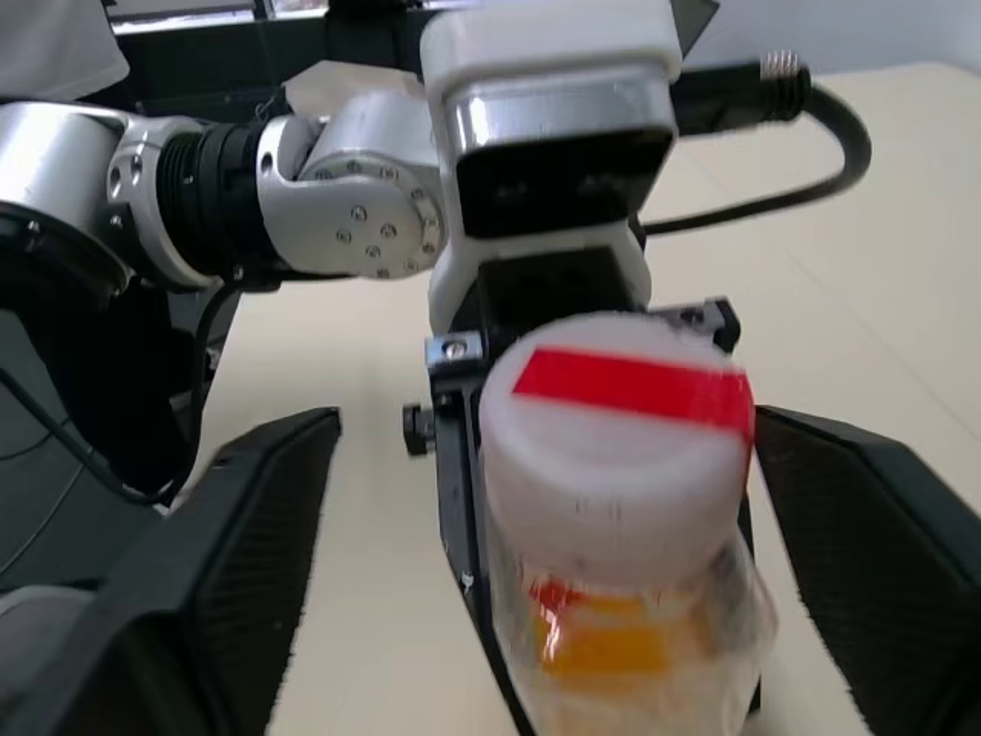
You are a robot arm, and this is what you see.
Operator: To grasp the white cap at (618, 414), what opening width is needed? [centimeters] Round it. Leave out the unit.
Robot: 4
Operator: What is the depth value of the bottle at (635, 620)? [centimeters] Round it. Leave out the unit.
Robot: 9
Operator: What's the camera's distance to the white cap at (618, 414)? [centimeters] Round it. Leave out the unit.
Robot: 9
